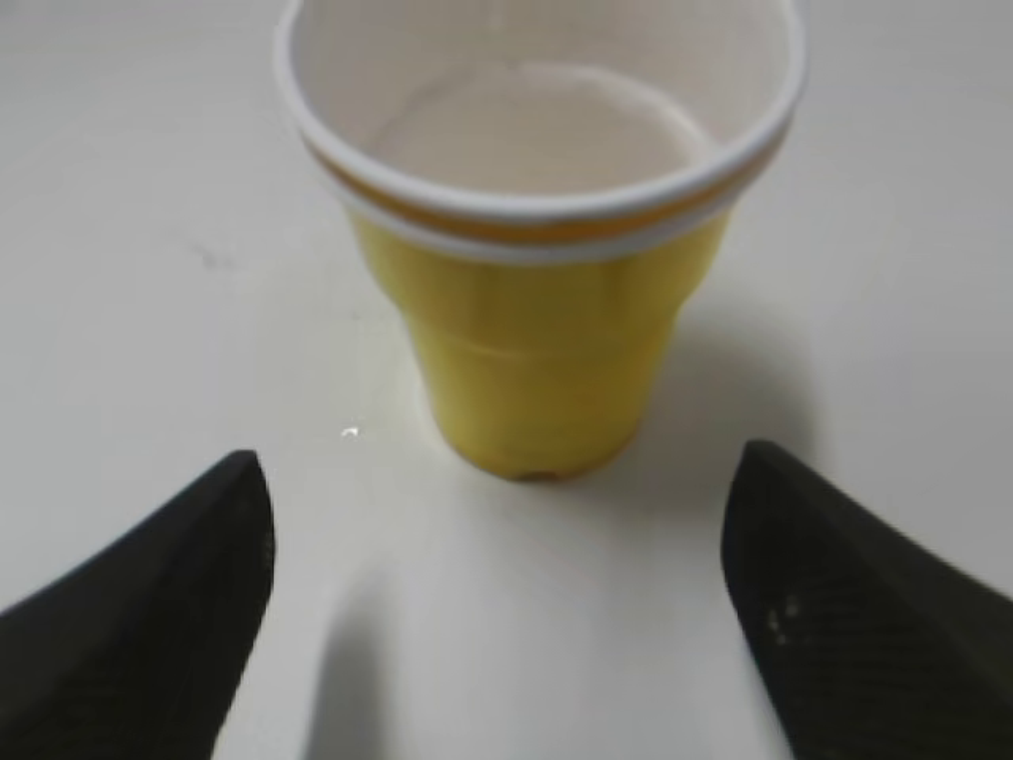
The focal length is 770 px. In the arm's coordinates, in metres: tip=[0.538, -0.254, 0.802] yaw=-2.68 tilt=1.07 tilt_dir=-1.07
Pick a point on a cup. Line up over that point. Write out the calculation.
Cup: at (538, 317)
Where the gripper would land: (510, 578)
Offset right in the picture: about 0.006 m
Offset up in the picture: about 0.010 m
Picture right, in the arm's axes = (cos(yaw), sin(yaw)) = (cos(-2.68), sin(-2.68)) = (-0.895, -0.445)
Picture up, in the arm's axes = (-sin(yaw), cos(yaw)) = (0.445, -0.895)
Move = offset right * picture right + offset up * picture up = 0.006 * (-0.895, -0.445) + 0.010 * (0.445, -0.895) = (-0.001, -0.012) m
Target = tip + move = (0.538, -0.254) + (-0.001, -0.012) = (0.537, -0.266) m
Length of the move = sqrt((-0.001)^2 + (-0.012)^2) = 0.012 m
Lined up before the move (within 0.02 m)? 0.012 < 0.02, so yes
